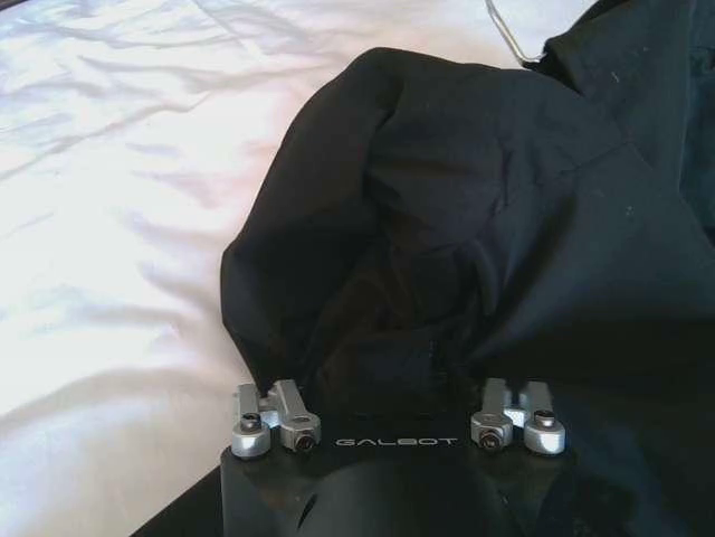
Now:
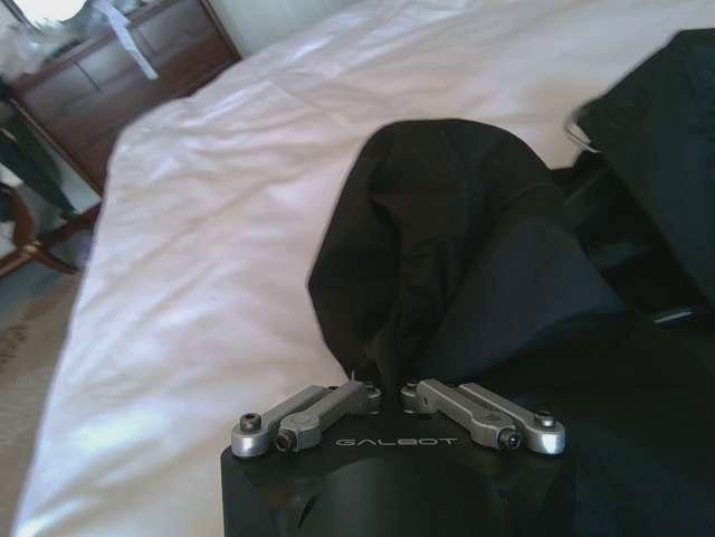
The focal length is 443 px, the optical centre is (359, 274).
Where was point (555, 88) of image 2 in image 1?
[478, 53]
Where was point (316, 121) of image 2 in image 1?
[226, 46]
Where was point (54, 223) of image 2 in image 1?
out of view
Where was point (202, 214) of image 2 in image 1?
[78, 133]
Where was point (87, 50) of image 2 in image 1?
out of view
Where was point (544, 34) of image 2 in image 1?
out of view
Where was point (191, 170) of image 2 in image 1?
[73, 80]
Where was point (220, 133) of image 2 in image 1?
[115, 42]
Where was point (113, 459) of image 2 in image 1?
out of view
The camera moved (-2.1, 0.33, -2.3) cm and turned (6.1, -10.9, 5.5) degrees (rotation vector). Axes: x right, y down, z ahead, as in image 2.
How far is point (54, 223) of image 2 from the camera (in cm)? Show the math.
Match in image 1: out of view, so can't triangulate
Depth by eye ≈ 255.2 cm
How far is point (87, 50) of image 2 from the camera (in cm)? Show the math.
Match in image 1: out of view, so can't triangulate
Depth by eye ≈ 229.8 cm
